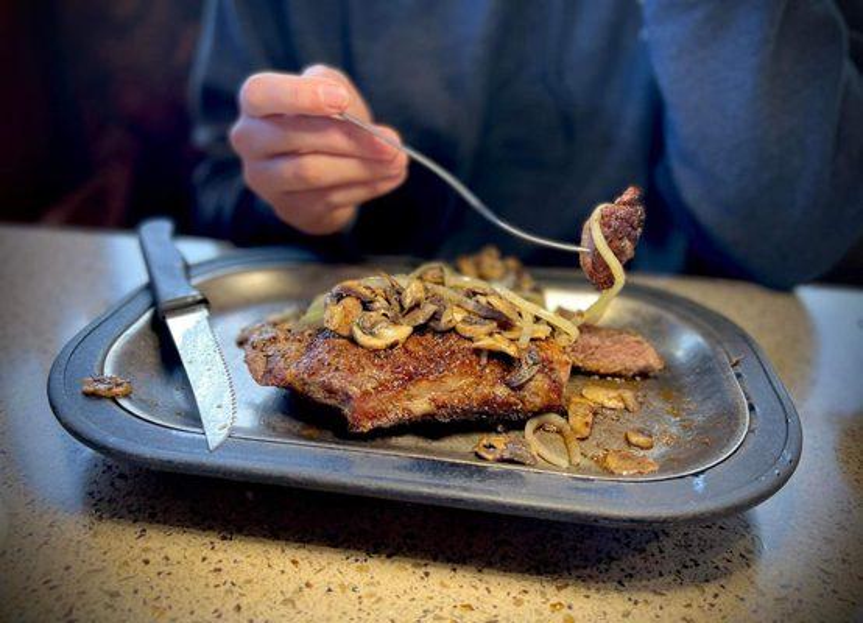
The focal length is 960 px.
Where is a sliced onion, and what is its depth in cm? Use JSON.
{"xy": [611, 265], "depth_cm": 44.3}
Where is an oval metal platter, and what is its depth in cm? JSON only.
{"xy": [441, 468], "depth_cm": 37.0}
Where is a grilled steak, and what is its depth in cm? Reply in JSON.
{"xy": [404, 376], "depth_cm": 41.0}
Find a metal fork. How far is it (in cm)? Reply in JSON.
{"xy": [460, 187], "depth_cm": 49.7}
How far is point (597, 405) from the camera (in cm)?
43.4
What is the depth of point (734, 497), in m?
0.357
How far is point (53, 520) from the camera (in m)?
0.386
